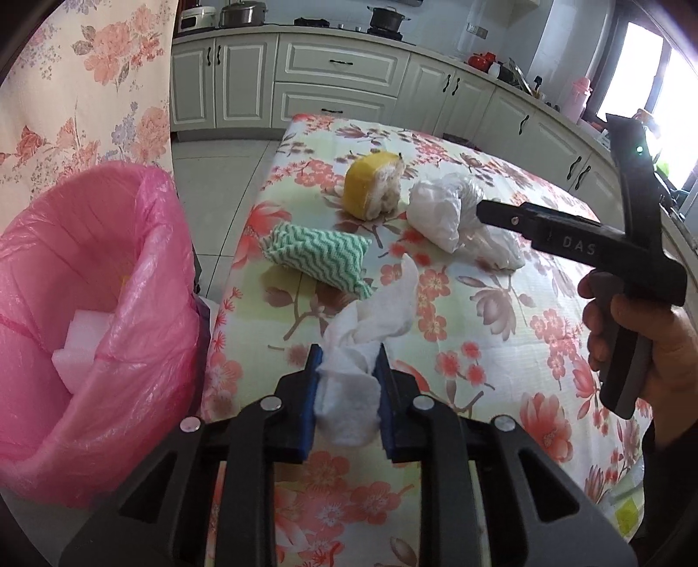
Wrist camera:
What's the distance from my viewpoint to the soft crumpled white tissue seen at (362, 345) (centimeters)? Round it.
11 centimetres
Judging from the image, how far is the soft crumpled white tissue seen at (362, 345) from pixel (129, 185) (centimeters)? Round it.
20 centimetres
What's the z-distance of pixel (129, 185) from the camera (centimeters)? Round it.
14 centimetres
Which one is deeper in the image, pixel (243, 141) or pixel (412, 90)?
pixel (243, 141)
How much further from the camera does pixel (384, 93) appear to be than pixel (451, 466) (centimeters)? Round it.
122 centimetres
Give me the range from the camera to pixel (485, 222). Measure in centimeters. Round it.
18 centimetres
